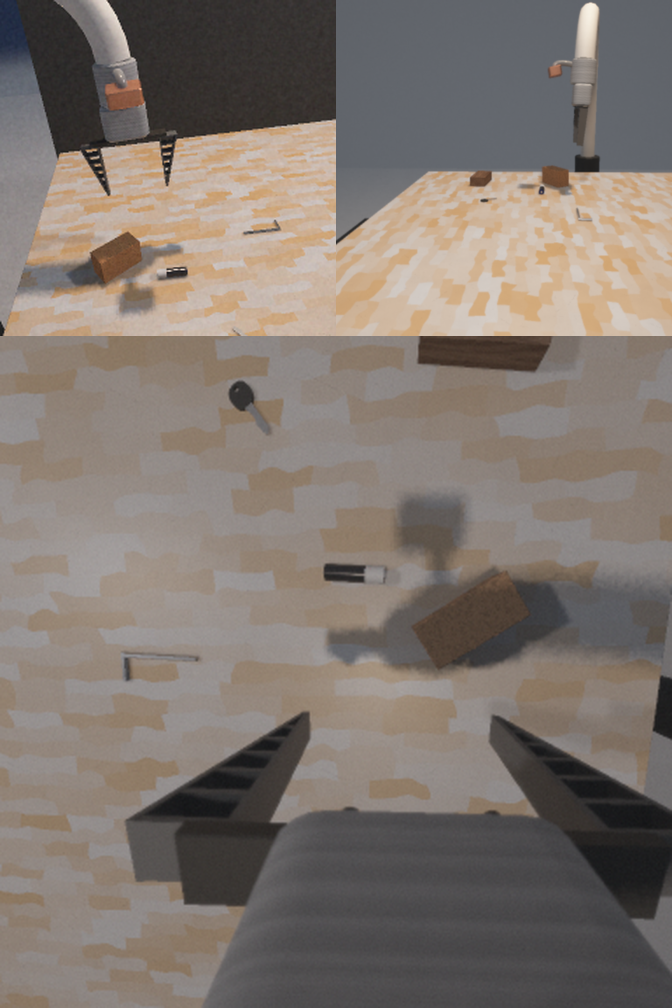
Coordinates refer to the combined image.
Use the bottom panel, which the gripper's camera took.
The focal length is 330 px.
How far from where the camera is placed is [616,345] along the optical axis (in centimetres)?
21.5

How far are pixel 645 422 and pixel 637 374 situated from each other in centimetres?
3.4

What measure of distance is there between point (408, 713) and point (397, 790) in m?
0.077

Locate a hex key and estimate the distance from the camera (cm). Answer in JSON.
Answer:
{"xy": [149, 656], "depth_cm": 32.8}

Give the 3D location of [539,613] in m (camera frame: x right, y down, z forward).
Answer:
(0.172, -0.048, 0.255)

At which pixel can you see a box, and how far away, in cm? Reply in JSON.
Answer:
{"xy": [471, 620], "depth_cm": 22.5}

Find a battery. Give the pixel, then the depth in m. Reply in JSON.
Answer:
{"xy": [354, 572], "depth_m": 0.268}

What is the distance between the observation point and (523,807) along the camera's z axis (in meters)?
0.285

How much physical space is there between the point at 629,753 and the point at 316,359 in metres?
0.416

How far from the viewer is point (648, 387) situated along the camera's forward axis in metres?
0.215

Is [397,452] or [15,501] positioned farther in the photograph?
[15,501]

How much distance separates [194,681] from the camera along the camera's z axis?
32.9 centimetres

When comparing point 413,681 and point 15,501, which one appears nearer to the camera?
point 413,681

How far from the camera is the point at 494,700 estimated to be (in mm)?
275

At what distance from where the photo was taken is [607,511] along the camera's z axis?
9.16 inches

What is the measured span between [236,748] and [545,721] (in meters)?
0.287

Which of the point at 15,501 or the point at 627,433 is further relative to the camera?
the point at 15,501

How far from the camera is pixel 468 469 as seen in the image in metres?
0.250

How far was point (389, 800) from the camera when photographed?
31.0 cm

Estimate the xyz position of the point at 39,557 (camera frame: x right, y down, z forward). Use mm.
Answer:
(-264, -103, 338)
